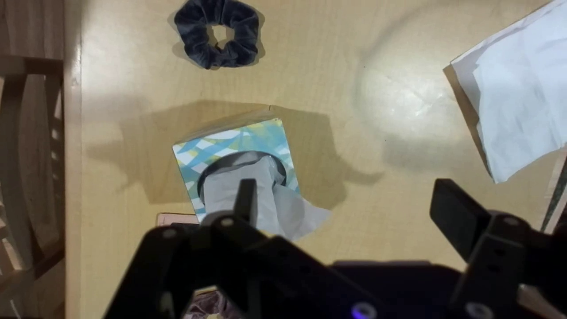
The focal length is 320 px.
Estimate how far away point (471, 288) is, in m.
0.075
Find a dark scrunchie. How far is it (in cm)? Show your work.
Location: (231, 13)
Opposite edges: (180, 34), (257, 34)
Size in pixels = 257 - 180 = 77 px
Physical size: about 9.5 cm
Depth = focal length * physical size / size in pixels = 320 * 9.5 / 77 = 39.5 cm
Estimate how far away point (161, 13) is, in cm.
40.1
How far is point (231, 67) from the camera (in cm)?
42.5
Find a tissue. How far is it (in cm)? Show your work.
Location: (290, 217)
Opposite edges: (209, 175), (329, 214)
Size in pixels = sqrt((329 - 209)^2 + (214 - 175)^2) = 126 px
Physical size: about 11.8 cm
Depth = focal length * physical size / size in pixels = 320 * 11.8 / 126 = 30.0 cm
